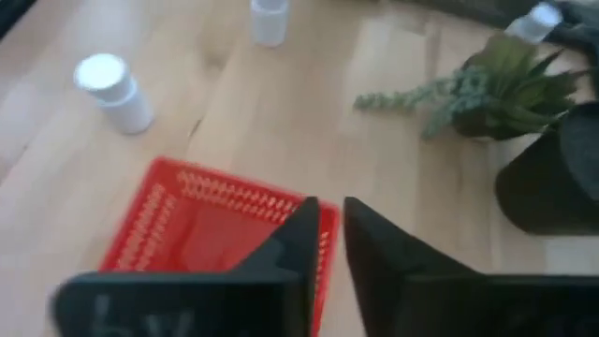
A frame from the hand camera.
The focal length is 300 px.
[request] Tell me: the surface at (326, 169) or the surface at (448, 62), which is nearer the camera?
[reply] the surface at (326, 169)
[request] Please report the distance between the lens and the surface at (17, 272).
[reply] 24.3 centimetres
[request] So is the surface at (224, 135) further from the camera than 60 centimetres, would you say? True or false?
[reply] false
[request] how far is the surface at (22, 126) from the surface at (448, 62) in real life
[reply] 48.8 centimetres
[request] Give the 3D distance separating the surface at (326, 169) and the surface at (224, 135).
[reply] 11.2 centimetres
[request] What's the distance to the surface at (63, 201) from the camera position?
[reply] 26.8 centimetres
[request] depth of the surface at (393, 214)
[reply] 30.6 centimetres
